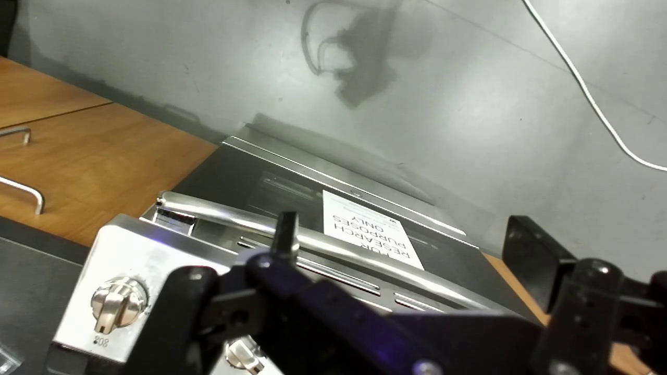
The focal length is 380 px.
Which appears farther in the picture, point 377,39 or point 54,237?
point 377,39

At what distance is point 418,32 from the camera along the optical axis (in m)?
1.227

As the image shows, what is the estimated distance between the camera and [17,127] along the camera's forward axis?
716mm

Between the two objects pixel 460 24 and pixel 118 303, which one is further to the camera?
pixel 460 24

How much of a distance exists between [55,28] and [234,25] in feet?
1.834

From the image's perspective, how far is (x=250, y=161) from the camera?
0.934 metres

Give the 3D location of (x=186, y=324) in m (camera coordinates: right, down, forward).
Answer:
(-0.034, 0.032, 0.089)

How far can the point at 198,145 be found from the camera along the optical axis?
1.179 metres

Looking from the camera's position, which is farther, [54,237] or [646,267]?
[646,267]

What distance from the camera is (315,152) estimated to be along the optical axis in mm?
1347

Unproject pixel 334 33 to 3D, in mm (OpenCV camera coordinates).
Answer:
(1, -493, 1224)

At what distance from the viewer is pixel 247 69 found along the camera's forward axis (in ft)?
4.099

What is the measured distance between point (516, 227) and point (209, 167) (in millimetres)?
710

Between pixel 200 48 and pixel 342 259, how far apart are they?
3.027 feet

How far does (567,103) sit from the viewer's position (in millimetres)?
1306

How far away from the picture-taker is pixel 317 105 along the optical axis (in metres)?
1.296

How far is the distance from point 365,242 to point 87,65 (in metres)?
1.104

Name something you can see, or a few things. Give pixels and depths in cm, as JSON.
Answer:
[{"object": "smooth grey floor", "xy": [443, 125], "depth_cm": 132.3}]
